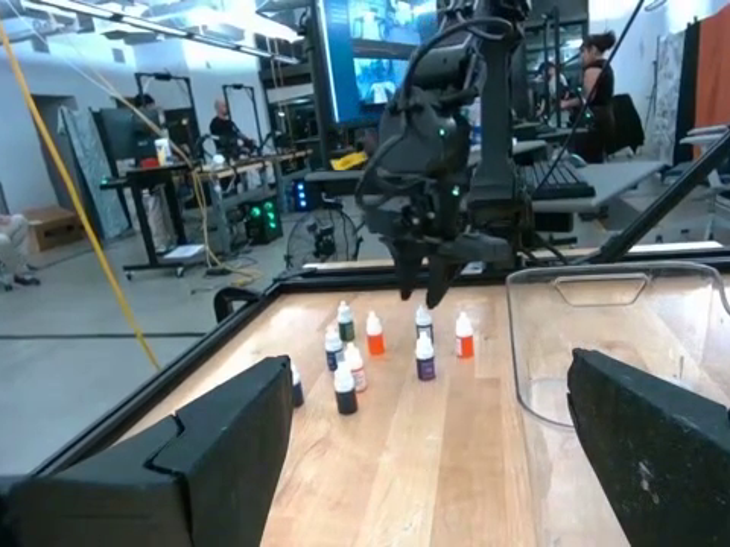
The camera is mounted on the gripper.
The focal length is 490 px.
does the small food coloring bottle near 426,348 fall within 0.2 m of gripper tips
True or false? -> False
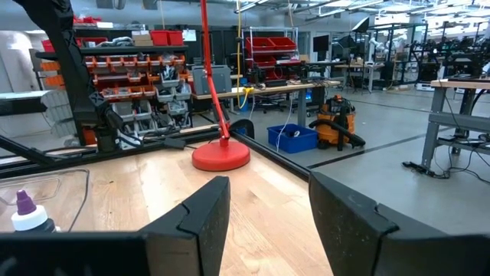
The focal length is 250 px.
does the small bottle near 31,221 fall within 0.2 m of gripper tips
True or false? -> False
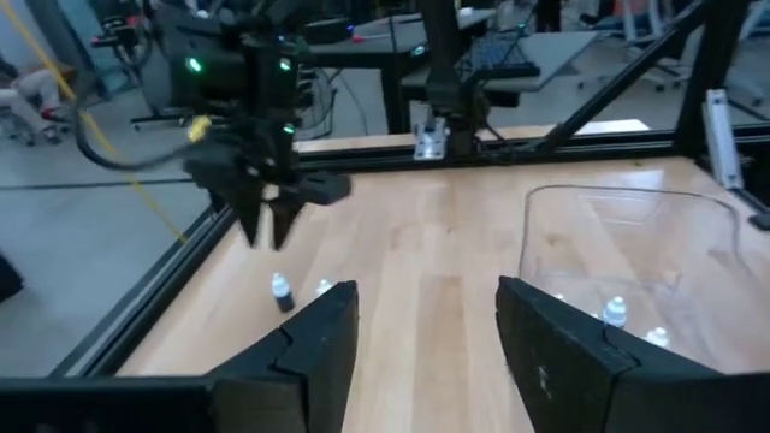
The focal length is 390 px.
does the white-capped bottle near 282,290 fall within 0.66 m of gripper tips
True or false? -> True
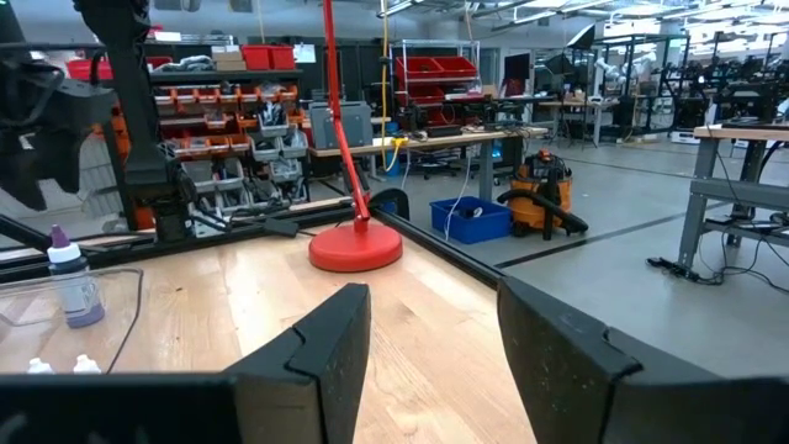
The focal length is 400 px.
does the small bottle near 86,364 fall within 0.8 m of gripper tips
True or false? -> True
